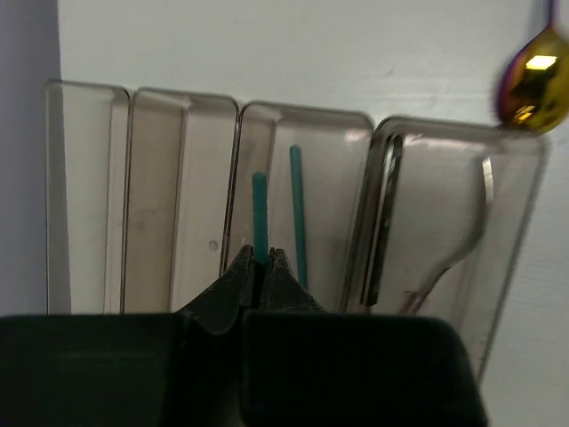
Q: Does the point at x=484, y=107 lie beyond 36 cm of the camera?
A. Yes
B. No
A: B
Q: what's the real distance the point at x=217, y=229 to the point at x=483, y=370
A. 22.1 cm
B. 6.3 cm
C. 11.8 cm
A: A
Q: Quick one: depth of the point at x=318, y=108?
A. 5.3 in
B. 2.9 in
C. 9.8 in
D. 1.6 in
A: C
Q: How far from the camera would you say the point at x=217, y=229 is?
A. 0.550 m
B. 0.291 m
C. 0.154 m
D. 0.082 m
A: B
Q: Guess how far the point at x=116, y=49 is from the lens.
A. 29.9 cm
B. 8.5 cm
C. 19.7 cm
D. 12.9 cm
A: A
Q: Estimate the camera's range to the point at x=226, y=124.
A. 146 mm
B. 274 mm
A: B
